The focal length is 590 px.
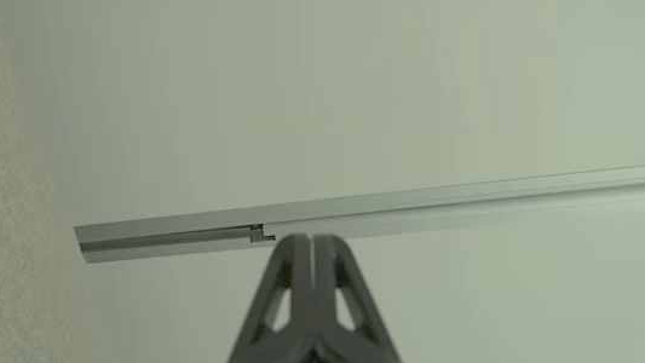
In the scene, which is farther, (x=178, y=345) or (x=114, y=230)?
(x=178, y=345)

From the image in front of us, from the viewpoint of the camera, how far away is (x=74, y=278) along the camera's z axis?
42.2 cm

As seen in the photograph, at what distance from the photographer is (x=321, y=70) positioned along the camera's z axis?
2.285 ft

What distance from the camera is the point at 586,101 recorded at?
73.1 centimetres

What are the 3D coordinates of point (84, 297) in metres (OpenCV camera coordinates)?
(-0.176, 0.086, 0.436)

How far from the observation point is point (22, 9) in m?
0.629

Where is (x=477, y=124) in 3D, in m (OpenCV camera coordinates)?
(0.195, -0.072, 0.739)

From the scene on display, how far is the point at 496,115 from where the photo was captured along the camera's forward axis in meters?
0.735

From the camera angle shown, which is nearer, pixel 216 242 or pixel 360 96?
pixel 360 96

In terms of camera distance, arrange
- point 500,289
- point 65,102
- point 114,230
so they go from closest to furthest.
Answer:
point 65,102 → point 114,230 → point 500,289

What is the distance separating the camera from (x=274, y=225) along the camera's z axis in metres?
0.778

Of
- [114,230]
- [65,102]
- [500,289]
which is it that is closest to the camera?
[65,102]

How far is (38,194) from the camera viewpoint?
1.268 ft

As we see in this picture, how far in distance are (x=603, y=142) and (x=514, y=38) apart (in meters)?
0.192

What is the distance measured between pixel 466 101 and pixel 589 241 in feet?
0.944

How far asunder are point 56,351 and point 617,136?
69.1cm

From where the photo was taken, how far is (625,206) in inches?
31.40

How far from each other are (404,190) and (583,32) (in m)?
0.285

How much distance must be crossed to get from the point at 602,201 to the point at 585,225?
0.136ft

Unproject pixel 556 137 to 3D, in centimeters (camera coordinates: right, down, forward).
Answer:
(30.0, -5.6, 75.1)

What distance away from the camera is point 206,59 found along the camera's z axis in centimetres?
67.7

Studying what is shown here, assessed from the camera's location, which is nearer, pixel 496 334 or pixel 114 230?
pixel 114 230

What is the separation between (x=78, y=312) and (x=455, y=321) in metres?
0.596
